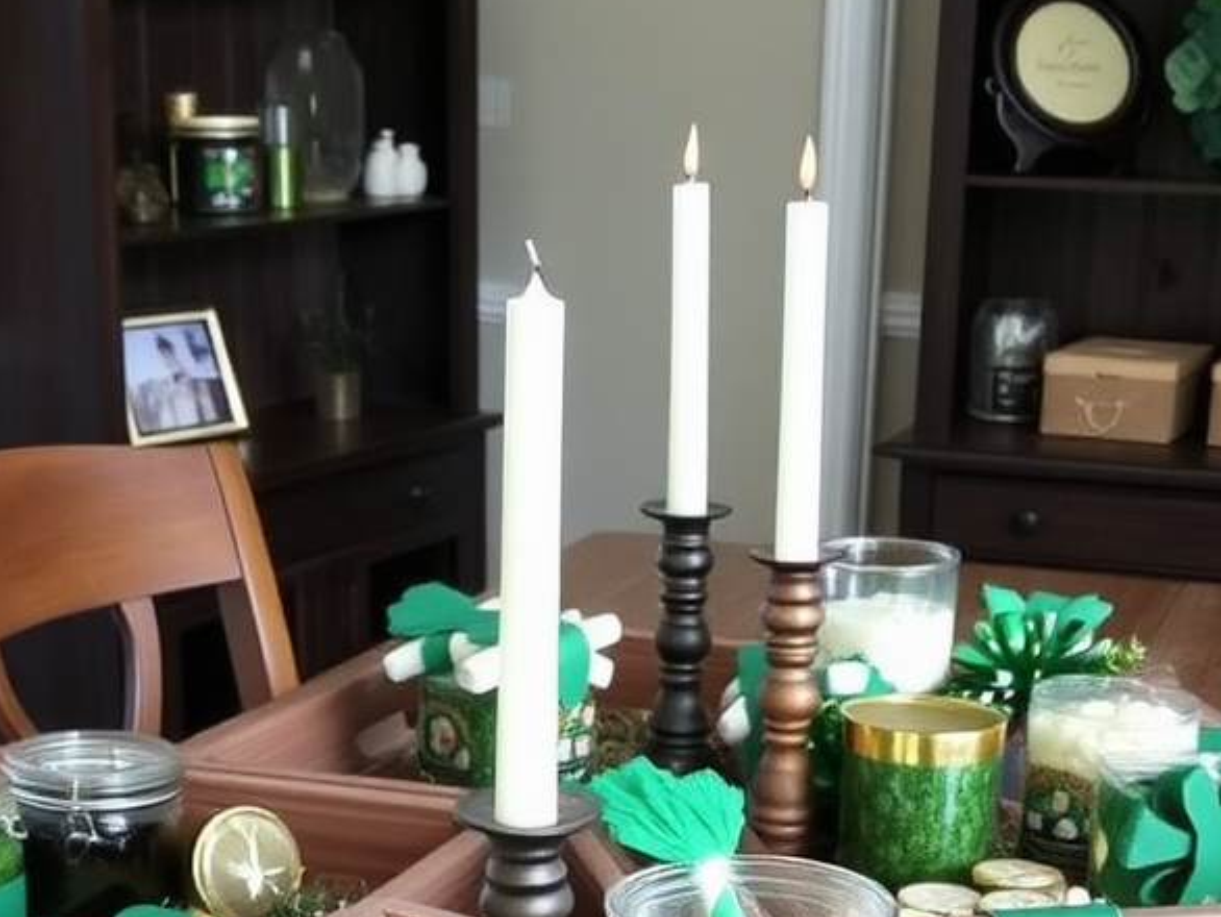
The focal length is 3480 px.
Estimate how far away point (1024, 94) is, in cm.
365.1
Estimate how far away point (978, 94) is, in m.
3.723
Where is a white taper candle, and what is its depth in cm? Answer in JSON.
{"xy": [528, 553], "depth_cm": 115.6}
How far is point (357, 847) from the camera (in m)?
1.607
